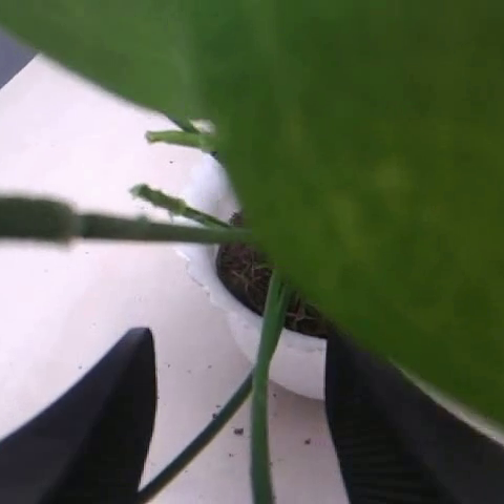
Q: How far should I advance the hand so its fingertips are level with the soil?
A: 8.5cm
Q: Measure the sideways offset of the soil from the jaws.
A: Right: 0.2cm
